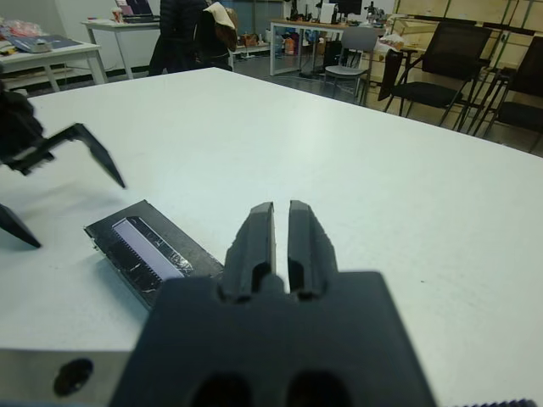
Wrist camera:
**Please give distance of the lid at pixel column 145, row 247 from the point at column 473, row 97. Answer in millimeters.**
2739 millimeters

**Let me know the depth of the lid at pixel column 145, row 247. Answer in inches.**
8.2 inches

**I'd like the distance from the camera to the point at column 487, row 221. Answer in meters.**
0.285 meters

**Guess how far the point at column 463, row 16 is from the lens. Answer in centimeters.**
205.2 centimeters

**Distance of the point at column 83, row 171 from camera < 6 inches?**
No

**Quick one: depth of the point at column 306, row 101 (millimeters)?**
607 millimeters

